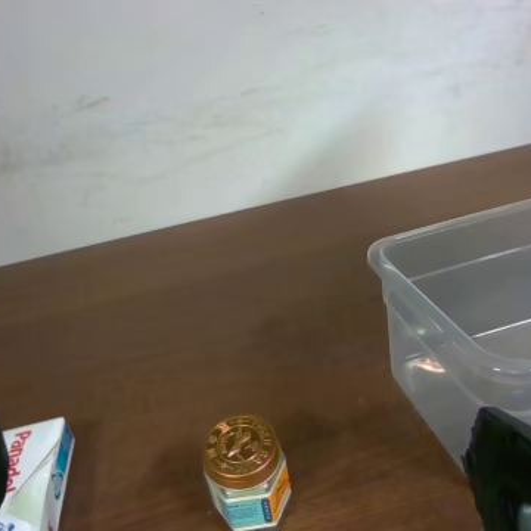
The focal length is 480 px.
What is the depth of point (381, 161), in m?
0.645
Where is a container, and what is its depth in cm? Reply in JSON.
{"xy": [245, 459], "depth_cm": 23.6}
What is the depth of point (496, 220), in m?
0.305
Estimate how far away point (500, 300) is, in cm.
33.7
